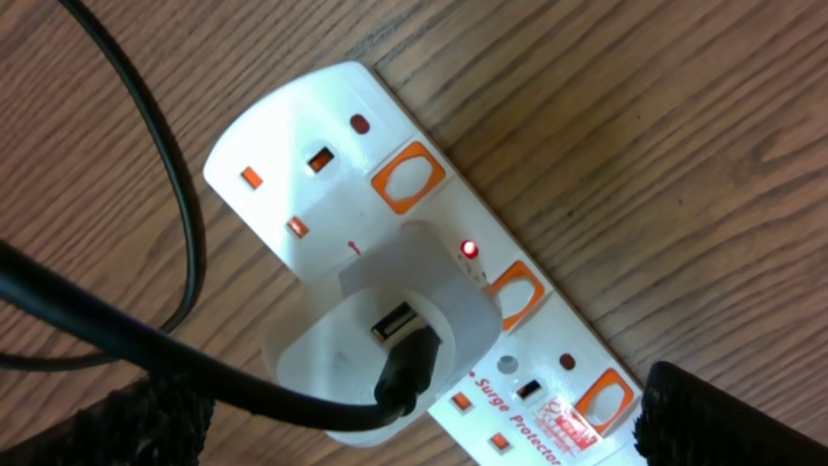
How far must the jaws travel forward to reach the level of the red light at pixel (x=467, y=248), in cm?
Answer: 5.8 centimeters
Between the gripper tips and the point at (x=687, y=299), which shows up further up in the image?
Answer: the point at (x=687, y=299)
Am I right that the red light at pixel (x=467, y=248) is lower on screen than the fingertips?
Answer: no
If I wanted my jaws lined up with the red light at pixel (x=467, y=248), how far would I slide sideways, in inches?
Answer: right 0.5 inches
